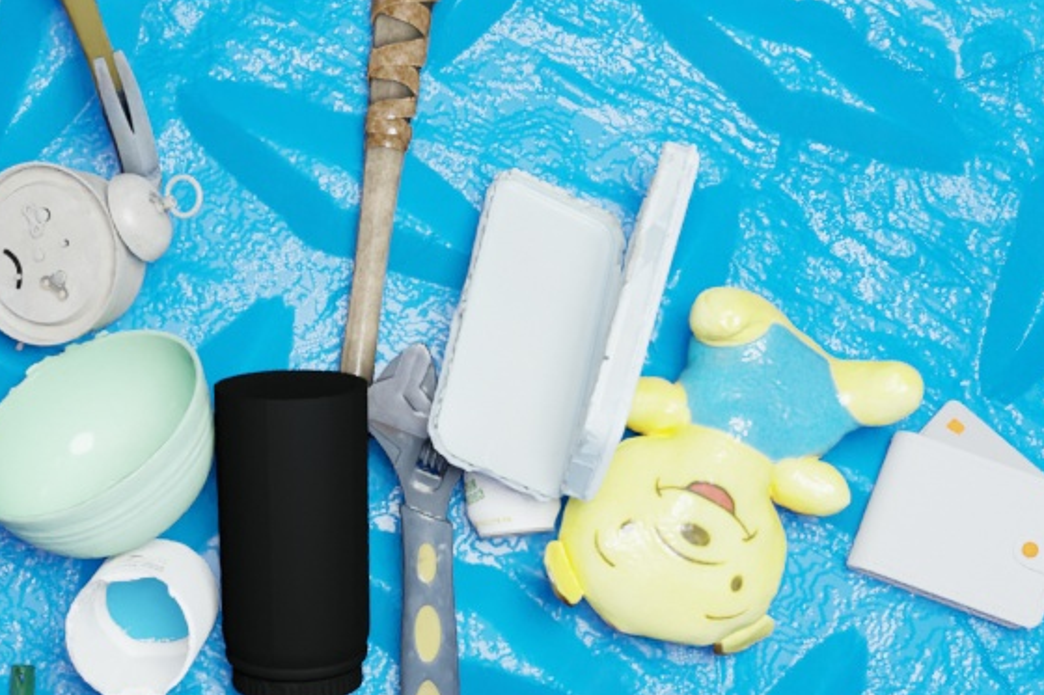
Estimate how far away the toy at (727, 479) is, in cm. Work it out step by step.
Edges: (810, 338), (617, 631)
Real size ≈ 20.4 cm
Size in the image = √((810 - 617)² + (631 - 338)²) = 351 px
Focal length ≈ 1710 px
Distance from the camera = focal length · real size / size in the image = 1710 · 20.4 / 351 = 99.4 cm
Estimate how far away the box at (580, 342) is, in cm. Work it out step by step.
Edges: (664, 145), (564, 496)
Real size ≈ 20.6 cm
Size in the image = √((664 - 564)² + (496 - 145)²) = 365 px
Distance from the camera = focal length · real size / size in the image = 1710 · 20.6 / 365 = 96.5 cm
